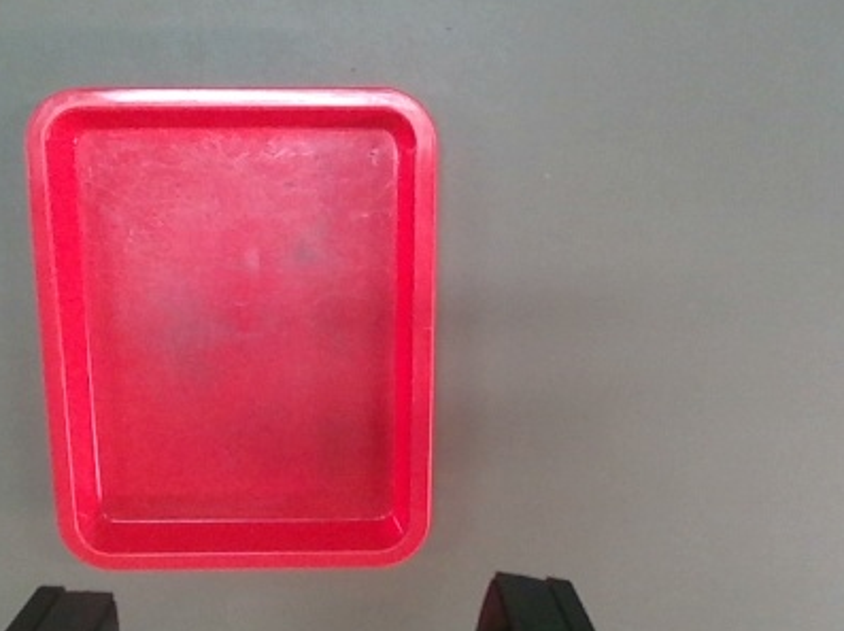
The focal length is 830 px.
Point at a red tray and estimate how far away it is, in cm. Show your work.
Position in the image: (234, 323)
Endpoints: (231, 90), (231, 568)
Size in pixels = 568 - 90 = 478 px
Physical size ~ 33.1 cm
Depth = focal length * physical size / size in pixels = 830 * 33.1 / 478 = 57.5 cm
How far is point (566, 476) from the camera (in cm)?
61.3
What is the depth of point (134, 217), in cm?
56.4
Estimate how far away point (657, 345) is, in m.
0.592
